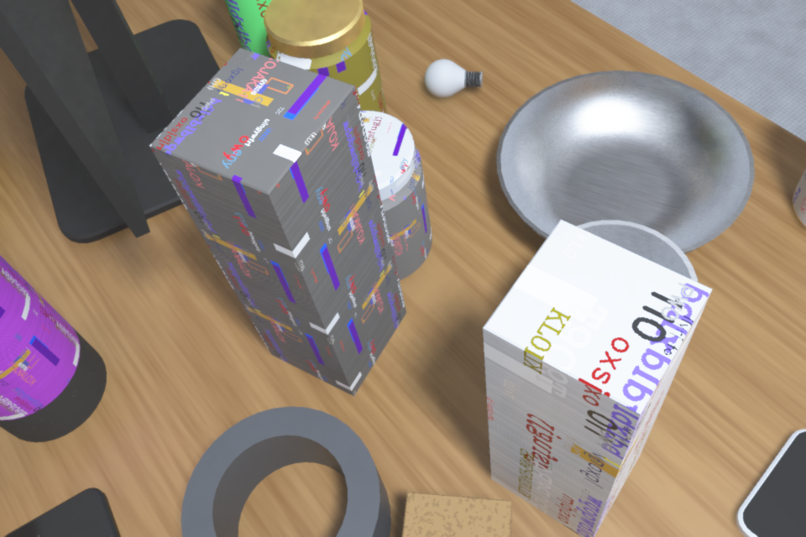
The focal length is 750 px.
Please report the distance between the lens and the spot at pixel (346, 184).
377 mm

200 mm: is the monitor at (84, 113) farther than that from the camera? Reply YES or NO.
YES

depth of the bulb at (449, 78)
612 mm

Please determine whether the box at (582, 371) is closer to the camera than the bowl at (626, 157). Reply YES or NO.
YES

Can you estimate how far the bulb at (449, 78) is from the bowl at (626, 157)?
154 mm

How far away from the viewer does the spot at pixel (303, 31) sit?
523 mm

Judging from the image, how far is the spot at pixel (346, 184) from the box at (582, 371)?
157 mm

